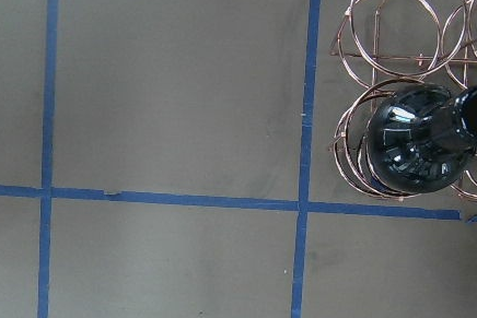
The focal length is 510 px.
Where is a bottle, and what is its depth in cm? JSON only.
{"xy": [423, 136], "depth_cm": 29.2}
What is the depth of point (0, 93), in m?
0.472
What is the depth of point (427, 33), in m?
0.480
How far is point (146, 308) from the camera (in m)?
0.493
